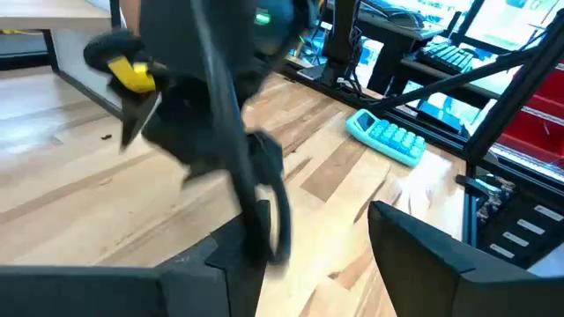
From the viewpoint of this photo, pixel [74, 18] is 308 mm away.
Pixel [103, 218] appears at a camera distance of 291 mm.
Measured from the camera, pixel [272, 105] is 597 mm away.
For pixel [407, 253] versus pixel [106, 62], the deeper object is pixel [106, 62].
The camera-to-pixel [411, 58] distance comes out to 1062 mm.
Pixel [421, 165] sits 555 mm from the camera.
